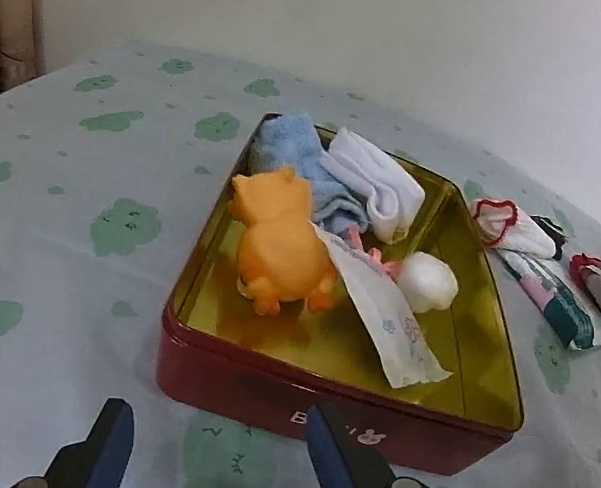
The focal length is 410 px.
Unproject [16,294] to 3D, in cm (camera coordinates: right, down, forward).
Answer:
(-15.3, 2.4, 18.4)

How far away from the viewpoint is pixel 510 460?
206 mm

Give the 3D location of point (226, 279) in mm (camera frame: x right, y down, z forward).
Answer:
(-44, 21, 244)

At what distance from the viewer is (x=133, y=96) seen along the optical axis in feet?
1.39

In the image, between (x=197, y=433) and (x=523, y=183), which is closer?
(x=197, y=433)

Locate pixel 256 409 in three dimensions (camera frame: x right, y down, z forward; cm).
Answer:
(-1.8, 7.1, 16.7)

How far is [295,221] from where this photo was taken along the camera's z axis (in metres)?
0.23

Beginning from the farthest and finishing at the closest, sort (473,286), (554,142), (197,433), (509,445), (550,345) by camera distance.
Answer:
(554,142) > (550,345) > (473,286) > (509,445) > (197,433)

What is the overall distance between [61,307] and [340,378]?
158 mm

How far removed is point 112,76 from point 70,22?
1.041 feet

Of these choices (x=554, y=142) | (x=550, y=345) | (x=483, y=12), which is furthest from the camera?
(x=554, y=142)

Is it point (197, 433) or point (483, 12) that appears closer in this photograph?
point (197, 433)

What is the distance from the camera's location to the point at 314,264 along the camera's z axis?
219mm

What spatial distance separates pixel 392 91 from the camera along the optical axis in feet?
1.91

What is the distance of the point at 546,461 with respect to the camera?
21.2 cm

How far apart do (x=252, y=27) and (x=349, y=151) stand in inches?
15.69

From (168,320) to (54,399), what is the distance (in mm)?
72

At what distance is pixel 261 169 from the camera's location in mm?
306

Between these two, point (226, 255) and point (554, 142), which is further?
point (554, 142)

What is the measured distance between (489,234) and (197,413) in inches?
12.25

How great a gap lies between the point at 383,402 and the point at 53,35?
84.9cm

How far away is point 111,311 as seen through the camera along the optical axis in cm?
19.8

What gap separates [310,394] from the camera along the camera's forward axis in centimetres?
15.4
